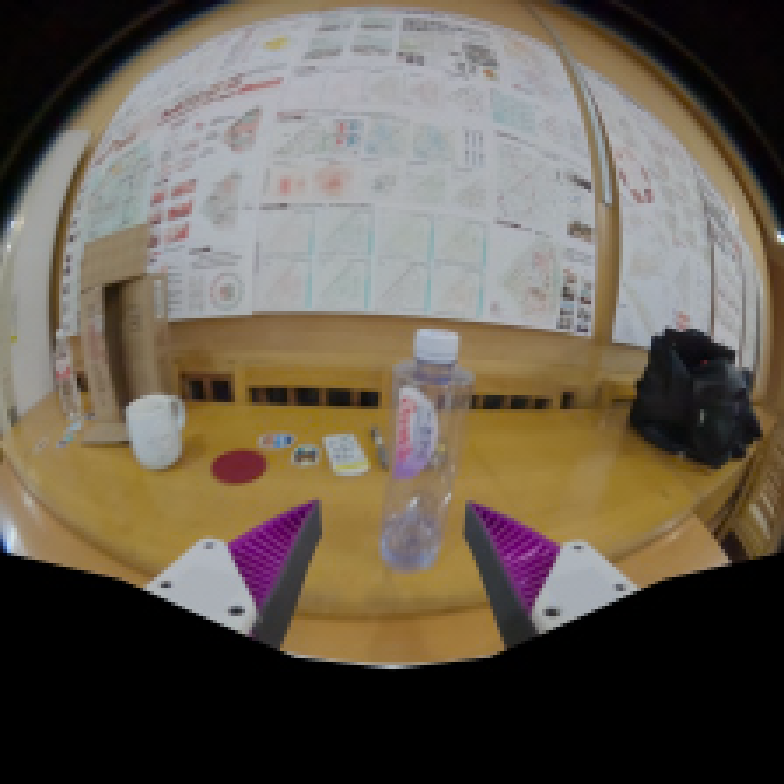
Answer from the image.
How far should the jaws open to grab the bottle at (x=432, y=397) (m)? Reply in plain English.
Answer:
Looks like 0.048 m.
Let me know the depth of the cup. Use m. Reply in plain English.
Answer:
Depth: 0.334 m.
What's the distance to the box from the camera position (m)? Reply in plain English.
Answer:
Somewhere near 0.460 m.
